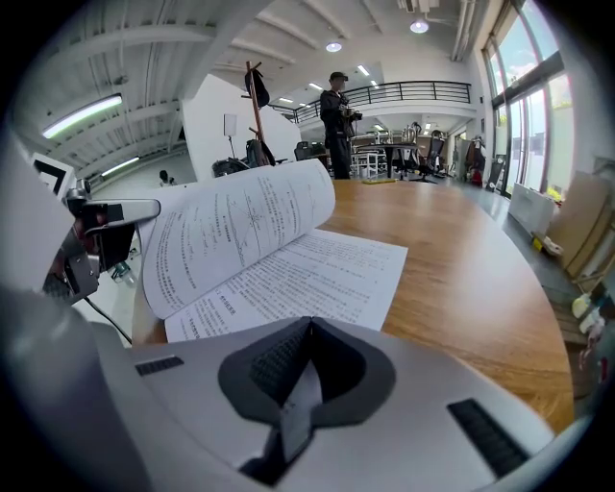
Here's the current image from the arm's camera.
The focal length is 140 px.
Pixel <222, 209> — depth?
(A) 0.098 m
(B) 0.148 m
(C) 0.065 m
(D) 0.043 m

B

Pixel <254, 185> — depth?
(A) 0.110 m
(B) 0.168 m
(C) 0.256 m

B

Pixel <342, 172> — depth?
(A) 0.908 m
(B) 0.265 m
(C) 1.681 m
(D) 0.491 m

C

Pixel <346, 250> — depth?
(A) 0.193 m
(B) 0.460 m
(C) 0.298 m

A

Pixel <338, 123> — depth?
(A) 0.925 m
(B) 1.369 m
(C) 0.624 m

B

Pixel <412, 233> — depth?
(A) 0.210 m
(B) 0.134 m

A

